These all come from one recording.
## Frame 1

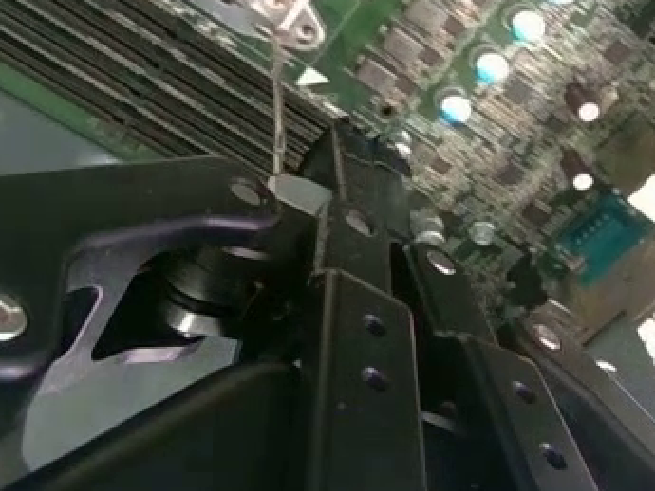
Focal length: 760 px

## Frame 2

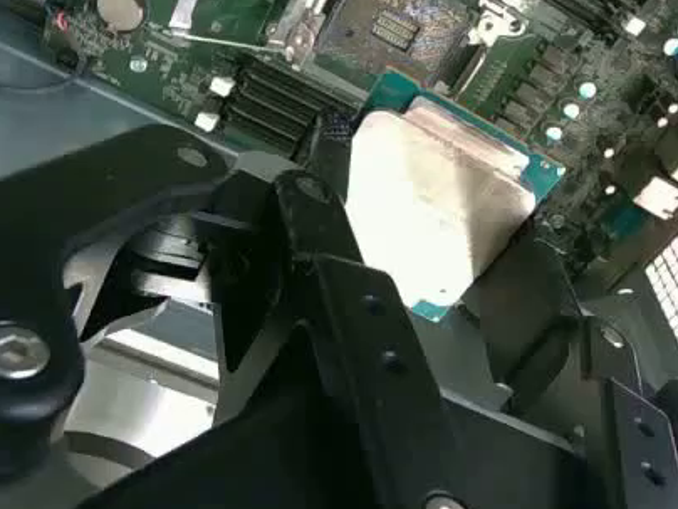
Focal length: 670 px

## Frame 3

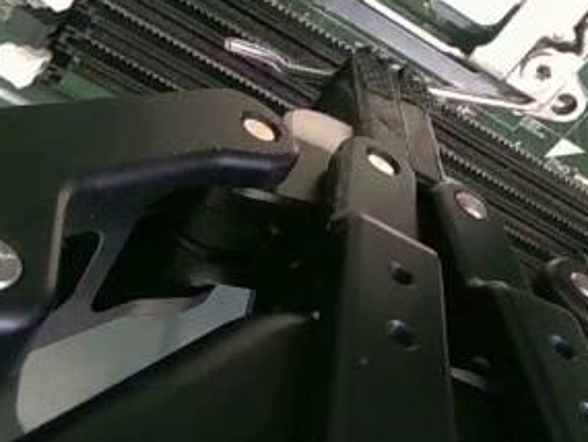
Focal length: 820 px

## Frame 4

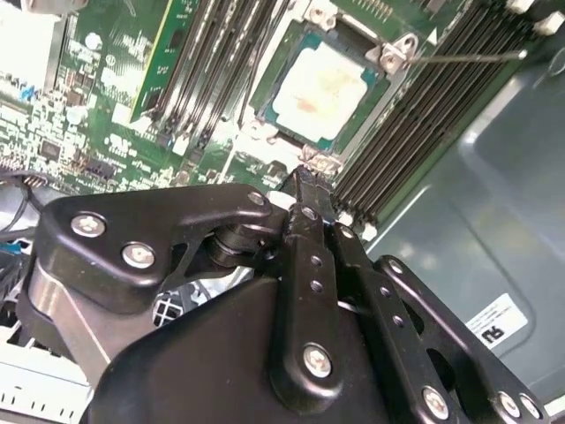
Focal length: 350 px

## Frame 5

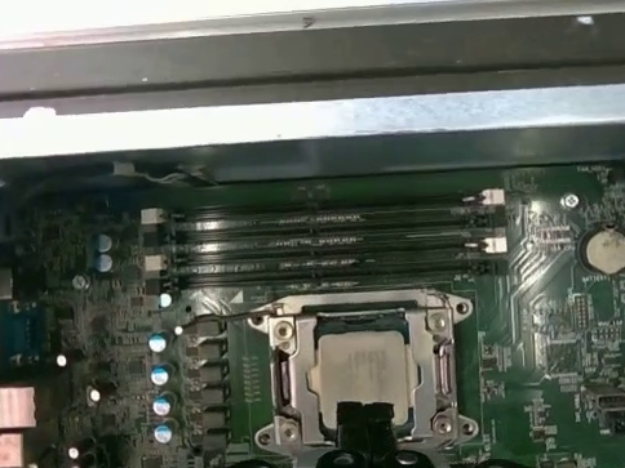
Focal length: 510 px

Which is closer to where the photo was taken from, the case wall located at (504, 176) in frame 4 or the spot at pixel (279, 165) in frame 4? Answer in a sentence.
The case wall located at (504, 176) in frame 4 is closer to the camera.
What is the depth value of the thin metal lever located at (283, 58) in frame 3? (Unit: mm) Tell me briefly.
177 mm, roughly.
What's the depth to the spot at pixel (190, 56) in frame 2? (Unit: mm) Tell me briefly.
Around 316 mm.
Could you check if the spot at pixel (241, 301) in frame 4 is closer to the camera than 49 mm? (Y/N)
N
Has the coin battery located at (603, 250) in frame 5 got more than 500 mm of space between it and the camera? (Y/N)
N
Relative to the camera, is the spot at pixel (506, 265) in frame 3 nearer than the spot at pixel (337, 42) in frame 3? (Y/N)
Y
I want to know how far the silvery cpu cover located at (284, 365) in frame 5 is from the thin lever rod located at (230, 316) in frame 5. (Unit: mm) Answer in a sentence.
It's about 33 mm.
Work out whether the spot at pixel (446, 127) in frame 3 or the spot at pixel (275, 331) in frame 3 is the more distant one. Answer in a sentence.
The spot at pixel (446, 127) in frame 3 is further.
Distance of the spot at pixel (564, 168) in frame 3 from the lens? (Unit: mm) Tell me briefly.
191 mm.
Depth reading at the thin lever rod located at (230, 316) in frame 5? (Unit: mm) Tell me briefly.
Close to 238 mm.
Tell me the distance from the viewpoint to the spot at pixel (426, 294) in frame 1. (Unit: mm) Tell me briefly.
Roughly 114 mm.
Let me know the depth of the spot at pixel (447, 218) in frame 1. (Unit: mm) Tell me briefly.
Estimated at 235 mm.
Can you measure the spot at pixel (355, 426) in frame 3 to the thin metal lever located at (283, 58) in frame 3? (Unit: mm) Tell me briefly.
About 120 mm, straight-line.
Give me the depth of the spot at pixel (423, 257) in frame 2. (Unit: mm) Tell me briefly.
Approximately 145 mm.
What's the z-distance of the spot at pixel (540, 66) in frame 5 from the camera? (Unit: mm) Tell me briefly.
Looks like 85 mm.
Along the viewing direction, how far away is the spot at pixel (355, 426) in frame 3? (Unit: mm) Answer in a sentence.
The camera is 69 mm from the spot at pixel (355, 426) in frame 3.
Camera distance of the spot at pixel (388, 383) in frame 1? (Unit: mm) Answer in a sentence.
It's roughly 83 mm from the lens.
